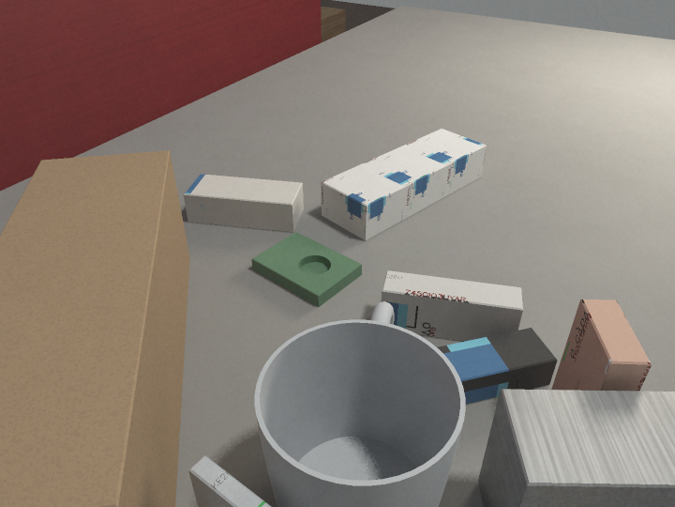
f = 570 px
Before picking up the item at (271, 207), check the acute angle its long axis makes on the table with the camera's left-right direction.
Roughly 10°.
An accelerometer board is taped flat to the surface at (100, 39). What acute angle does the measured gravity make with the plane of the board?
Roughly 0°.
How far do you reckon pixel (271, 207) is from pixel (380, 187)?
Roughly 0.089 m.
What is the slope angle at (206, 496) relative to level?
Roughly 90°.
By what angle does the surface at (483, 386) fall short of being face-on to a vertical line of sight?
Roughly 90°.
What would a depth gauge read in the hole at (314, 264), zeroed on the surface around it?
Roughly 0.006 m.
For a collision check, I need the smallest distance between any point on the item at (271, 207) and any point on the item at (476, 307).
Roughly 0.116 m.
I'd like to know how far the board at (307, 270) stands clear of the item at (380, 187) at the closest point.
Roughly 0.036 m.
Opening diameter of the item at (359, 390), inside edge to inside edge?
Roughly 0.080 m.
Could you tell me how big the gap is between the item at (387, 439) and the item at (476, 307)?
Roughly 0.040 m.
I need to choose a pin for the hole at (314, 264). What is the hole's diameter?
Roughly 0.024 m.
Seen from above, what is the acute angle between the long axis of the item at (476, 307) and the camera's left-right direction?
Roughly 12°.
